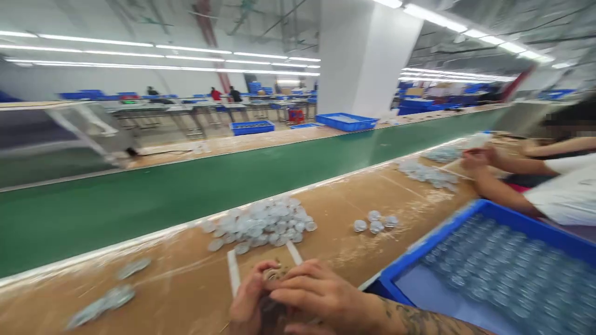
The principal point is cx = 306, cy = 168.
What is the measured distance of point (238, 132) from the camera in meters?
2.198

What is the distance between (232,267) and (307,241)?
207mm

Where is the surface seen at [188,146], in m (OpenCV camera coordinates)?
(-0.852, -0.209, 1.055)

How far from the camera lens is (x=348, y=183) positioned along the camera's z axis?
657mm

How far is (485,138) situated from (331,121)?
1186mm

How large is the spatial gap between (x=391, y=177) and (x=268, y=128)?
75.23 inches

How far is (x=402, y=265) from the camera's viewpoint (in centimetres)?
36.7

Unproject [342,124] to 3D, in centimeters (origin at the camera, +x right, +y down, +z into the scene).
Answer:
(36.6, -58.1, 145.7)

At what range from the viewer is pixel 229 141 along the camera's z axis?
1.297 m

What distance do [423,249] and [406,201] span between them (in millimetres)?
247

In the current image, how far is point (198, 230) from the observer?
0.458m

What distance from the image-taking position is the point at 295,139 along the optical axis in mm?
1221

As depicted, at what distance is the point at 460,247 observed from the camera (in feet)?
1.519

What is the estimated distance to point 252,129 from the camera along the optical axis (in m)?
2.210

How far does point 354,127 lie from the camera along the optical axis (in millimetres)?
1435

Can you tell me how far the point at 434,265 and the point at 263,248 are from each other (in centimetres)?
50.2

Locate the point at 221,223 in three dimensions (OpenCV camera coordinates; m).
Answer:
(-0.272, 0.237, 0.468)

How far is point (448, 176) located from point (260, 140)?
128.5 cm
